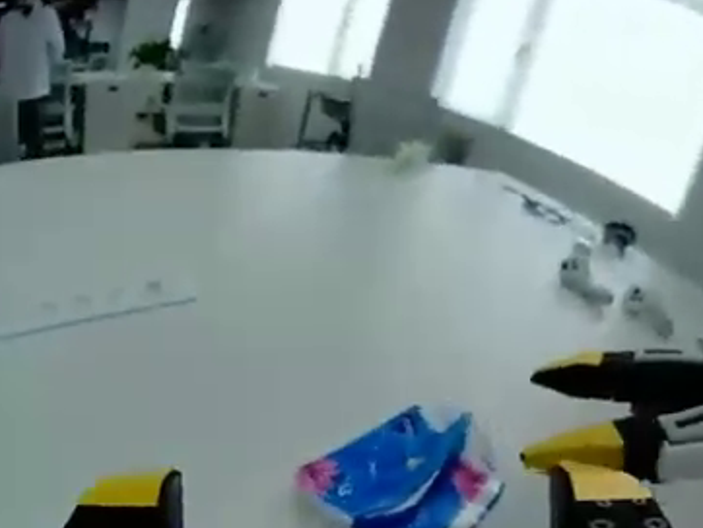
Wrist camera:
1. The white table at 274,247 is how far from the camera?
55.4cm
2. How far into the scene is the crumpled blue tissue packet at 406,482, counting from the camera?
24.3cm
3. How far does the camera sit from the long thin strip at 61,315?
32.5cm
